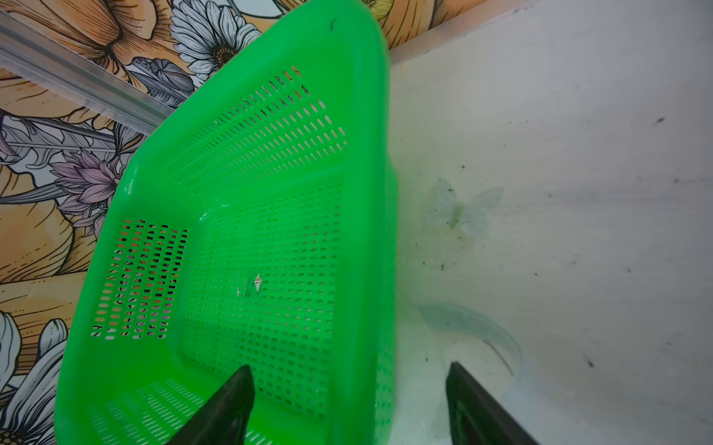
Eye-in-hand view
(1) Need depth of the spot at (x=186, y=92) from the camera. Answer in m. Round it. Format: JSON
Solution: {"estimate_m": 0.36}
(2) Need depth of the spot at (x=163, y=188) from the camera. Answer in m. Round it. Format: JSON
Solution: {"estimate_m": 0.31}
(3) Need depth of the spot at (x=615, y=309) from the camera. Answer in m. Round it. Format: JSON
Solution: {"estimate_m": 0.11}
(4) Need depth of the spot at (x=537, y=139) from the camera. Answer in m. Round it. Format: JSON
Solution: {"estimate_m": 0.14}
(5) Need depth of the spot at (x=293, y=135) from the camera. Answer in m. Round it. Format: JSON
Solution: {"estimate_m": 0.20}
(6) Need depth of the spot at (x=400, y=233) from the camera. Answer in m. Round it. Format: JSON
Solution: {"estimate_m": 0.18}
